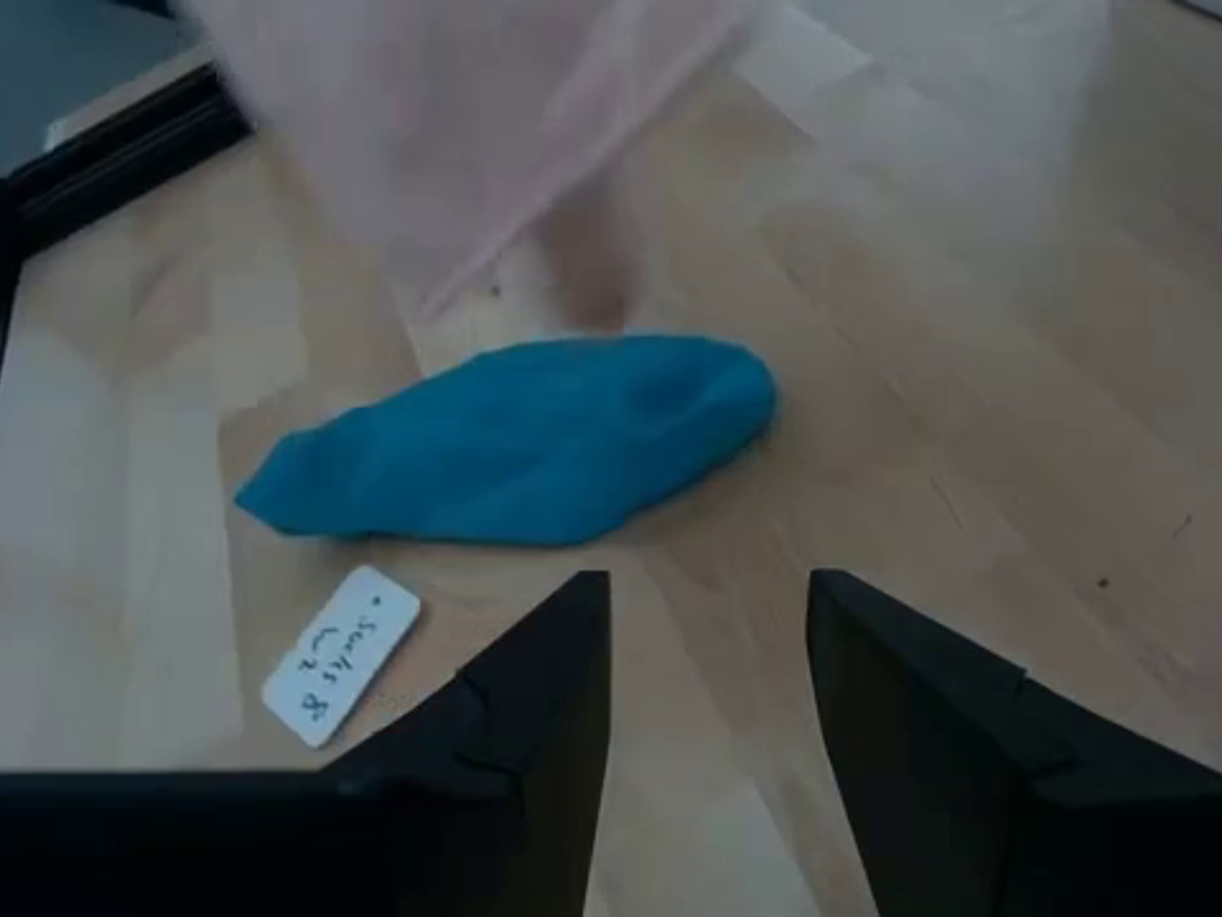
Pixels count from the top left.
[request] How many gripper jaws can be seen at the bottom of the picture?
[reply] Two jaws
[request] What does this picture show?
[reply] A folded or bunched teal cloth item lies on a wooden surface next to a small white tag with handwriting, with dark gripper jaws in the foreground.
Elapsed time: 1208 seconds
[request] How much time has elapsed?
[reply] The elapsed time is 1208 seconds.
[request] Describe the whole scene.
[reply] The camera looks down past two dark gripper jaws at a light wooden surface in dim light. A teal piece of fabric lies in the middle with a small white handwritten tag near it. A pale pinkish, sheet-like material hangs into view at the top, and a black edge shows at the upper left.
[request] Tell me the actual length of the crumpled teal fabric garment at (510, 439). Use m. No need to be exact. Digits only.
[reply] 0.16
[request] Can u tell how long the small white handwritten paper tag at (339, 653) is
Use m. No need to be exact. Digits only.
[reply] 0.05
